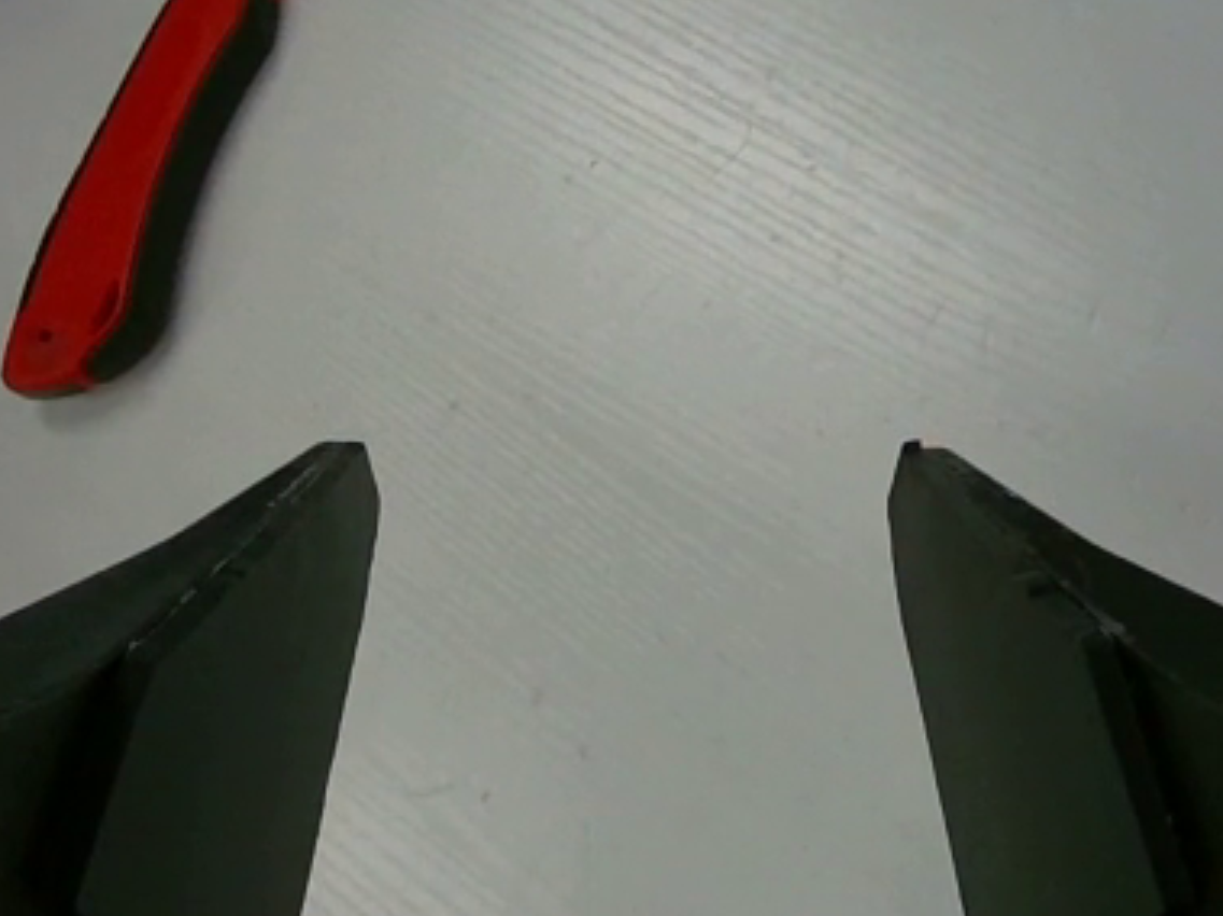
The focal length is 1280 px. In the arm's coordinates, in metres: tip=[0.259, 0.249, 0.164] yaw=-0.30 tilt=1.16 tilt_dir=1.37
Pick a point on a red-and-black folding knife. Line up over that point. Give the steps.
Red-and-black folding knife: pixel (140, 188)
Where the gripper would land: (788, 578)
Error right in the picture ≈ -0.172 m
Error up in the picture ≈ 0.107 m
Picture right, in the arm's axes = (cos(yaw), sin(yaw)) = (cos(-0.30), sin(-0.30)) = (0.955, -0.296)
Picture up, in the arm's axes = (-sin(yaw), cos(yaw)) = (0.296, 0.955)
Move = error right × picture right + error up × picture up = -0.172 × (0.955, -0.296) + 0.107 × (0.296, 0.955) = (-0.133, 0.153) m
New position = tip + move = (0.259, 0.249) + (-0.133, 0.153) = (0.126, 0.402) m
Distance to move = √((-0.133)² + 0.153²) = 0.203 m
Already lined up (within 0.02 m)? 0.203 ≥ 0.02, so no
